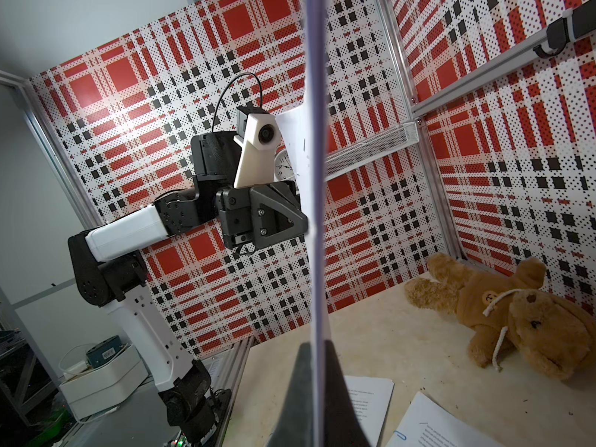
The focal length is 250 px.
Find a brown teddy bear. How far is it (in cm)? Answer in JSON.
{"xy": [517, 315], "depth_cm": 41.4}
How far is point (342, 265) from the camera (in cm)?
84.2
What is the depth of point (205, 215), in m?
0.365
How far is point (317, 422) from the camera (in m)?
0.062
